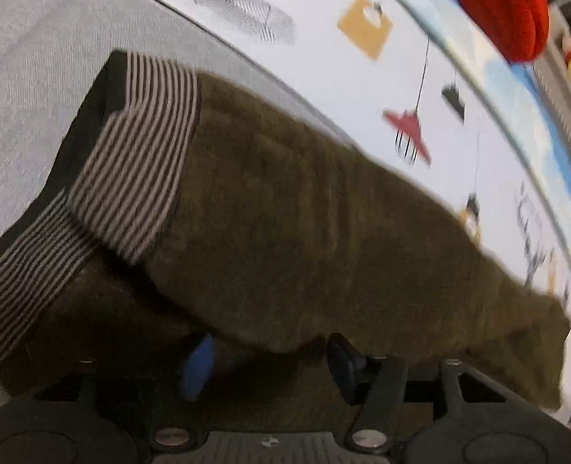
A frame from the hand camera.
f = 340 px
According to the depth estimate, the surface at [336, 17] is 305 mm from the camera.
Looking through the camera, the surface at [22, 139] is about 141 mm away.
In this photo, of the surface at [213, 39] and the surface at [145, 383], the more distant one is the surface at [213, 39].
